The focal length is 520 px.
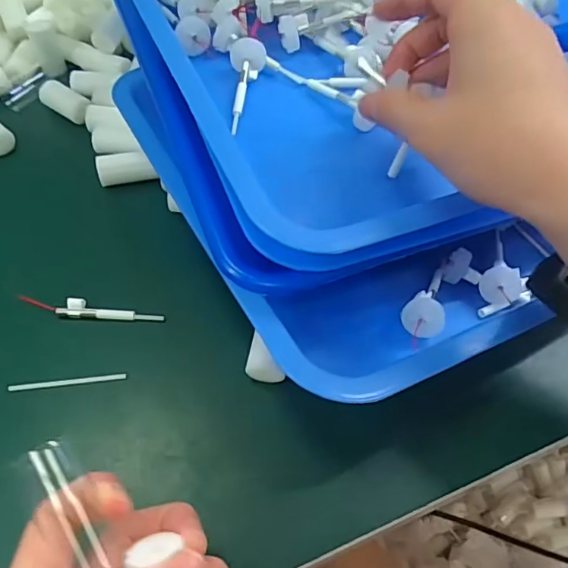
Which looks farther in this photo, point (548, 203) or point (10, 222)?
point (10, 222)

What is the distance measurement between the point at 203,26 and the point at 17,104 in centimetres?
18.8

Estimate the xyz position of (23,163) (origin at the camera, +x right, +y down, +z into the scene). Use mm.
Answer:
(-190, -88, 384)

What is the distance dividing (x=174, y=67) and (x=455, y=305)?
19.9 cm

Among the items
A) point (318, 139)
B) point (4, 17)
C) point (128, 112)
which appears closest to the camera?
point (318, 139)

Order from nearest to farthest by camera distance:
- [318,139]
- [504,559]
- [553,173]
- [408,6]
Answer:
[553,173] → [408,6] → [318,139] → [504,559]

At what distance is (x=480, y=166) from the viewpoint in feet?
0.66

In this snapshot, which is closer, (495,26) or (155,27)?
(495,26)

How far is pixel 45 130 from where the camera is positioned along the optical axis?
0.40 metres

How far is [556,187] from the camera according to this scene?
0.609ft

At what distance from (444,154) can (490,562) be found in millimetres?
510

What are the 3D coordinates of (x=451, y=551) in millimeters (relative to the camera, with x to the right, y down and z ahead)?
(188, 301, 586)

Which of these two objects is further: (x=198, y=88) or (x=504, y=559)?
(x=504, y=559)

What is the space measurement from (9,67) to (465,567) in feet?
2.14

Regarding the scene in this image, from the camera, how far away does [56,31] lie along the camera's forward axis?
0.43 meters

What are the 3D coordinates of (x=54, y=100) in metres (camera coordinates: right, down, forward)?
(-0.178, -0.142, 0.407)

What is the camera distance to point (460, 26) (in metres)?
0.20

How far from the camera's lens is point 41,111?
41.3 centimetres

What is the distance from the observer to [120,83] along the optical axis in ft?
1.15

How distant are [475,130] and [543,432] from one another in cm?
16.5

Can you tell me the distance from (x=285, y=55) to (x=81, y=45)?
0.709 ft

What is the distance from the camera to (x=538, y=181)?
0.19 metres

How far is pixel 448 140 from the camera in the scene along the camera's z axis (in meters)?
0.21
